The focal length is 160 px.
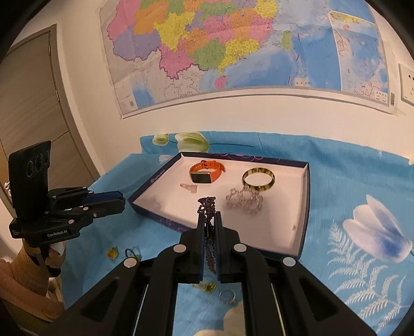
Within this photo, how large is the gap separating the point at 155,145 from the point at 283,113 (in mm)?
437

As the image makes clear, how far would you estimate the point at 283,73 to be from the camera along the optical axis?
0.805 ft

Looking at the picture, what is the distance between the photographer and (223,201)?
0.861ft

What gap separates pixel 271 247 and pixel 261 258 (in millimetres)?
130

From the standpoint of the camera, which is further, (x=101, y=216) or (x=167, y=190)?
(x=167, y=190)

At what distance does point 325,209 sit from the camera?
0.19m

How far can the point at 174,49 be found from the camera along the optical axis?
1.028 feet

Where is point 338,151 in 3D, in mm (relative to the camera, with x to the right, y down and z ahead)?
(280, -60, 252)

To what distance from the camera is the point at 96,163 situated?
3.686 feet

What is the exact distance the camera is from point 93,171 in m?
1.12

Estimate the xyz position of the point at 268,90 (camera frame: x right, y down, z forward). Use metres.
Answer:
(0.130, -0.191, 0.286)

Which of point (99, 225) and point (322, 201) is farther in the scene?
point (99, 225)

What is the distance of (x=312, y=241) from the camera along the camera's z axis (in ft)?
0.53

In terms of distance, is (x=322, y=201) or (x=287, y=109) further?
(x=287, y=109)

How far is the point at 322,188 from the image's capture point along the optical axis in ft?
0.73

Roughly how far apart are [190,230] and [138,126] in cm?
61.5

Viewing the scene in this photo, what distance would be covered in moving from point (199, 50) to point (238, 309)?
0.48 m
